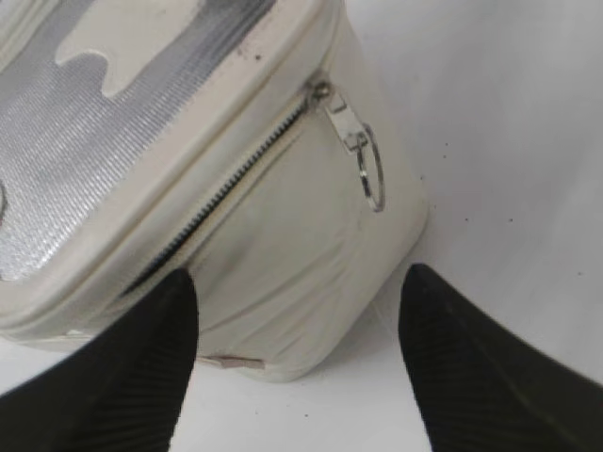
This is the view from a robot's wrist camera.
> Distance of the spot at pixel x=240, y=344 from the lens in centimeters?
16.0cm
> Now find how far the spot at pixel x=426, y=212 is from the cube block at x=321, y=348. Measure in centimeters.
The camera can't see the cube block from here.
